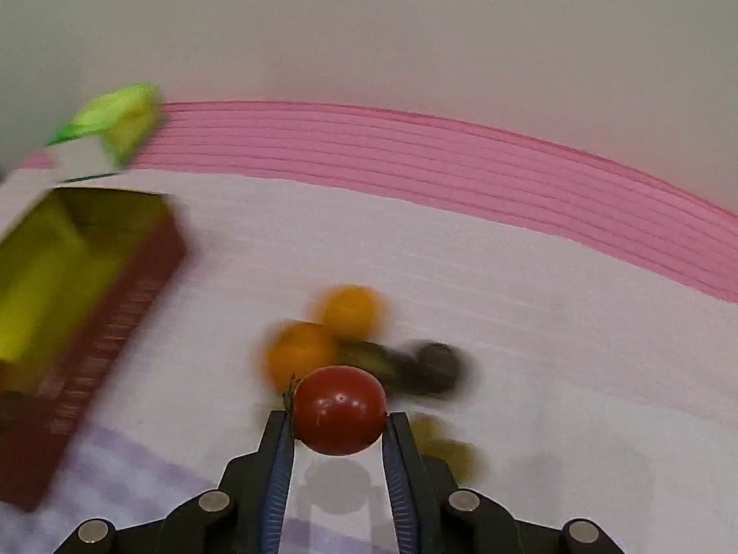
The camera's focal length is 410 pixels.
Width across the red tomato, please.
Around 2.7 cm.
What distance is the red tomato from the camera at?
Around 11.0 cm.
